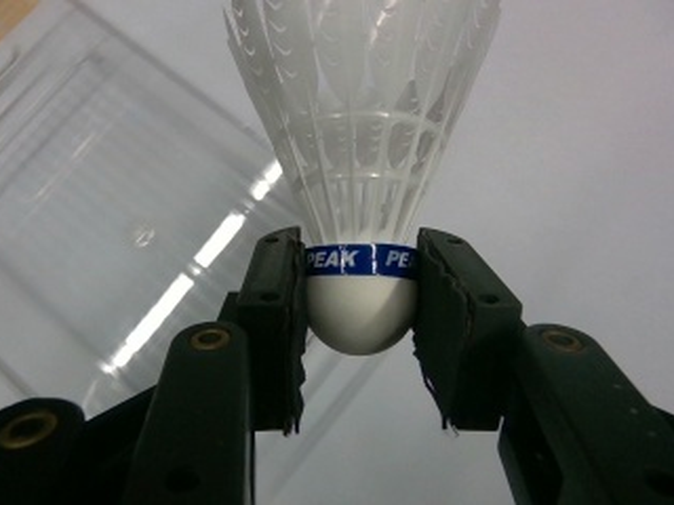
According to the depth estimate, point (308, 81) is 8.3 centimetres from the camera.
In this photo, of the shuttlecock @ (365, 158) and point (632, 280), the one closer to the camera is the shuttlecock @ (365, 158).
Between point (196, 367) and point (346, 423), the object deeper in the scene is point (346, 423).
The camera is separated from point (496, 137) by 29.4 centimetres.
